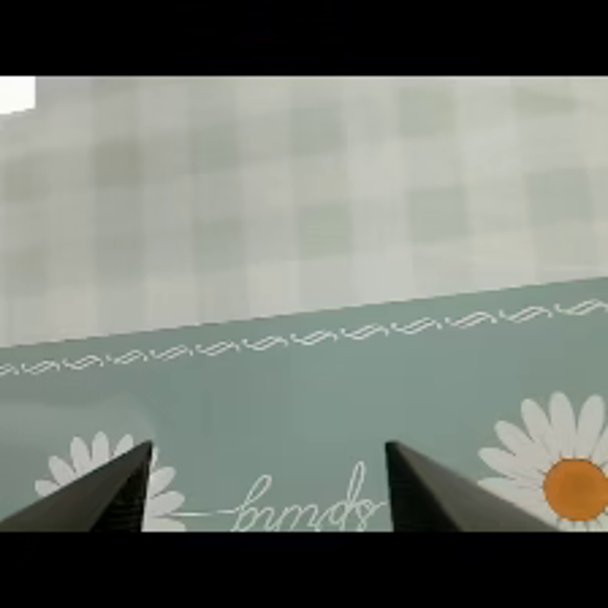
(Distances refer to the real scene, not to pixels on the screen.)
distance from pixel column 177, row 207 to pixel column 52, row 202 is roughly 10.8cm
Out of pixel column 555, row 280 and pixel column 52, row 202, closest to the camera is pixel column 555, row 280.
Weighing pixel column 489, row 191 against pixel column 17, row 237 for camera distance, the nearer is pixel column 489, row 191.
From the viewpoint of this photo, pixel column 598, row 223 is 41.3cm away.
From pixel column 555, row 280 to pixel column 598, row 223 it is 4.8cm.
The distance from the camera to pixel column 63, row 112 is 51.9cm.
The camera sees pixel column 177, row 207 at a depth of 48.0cm.
From pixel column 17, row 237 to pixel column 63, row 112 it is 11.2cm.
